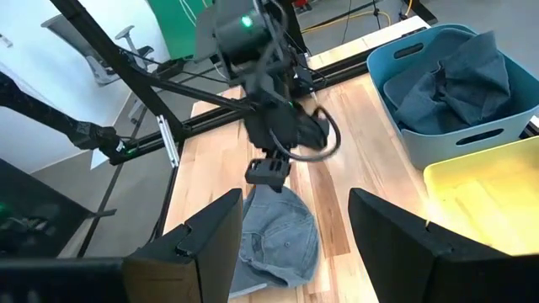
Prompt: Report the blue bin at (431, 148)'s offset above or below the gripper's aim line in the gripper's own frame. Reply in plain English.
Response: The TCP, moving up or down in the gripper frame to center on the blue bin at (431, 148), needs to go 8 cm down.

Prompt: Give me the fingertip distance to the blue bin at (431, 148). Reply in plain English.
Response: The distance separating the blue bin from the fingertips is 38 cm.

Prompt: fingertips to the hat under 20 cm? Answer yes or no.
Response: no

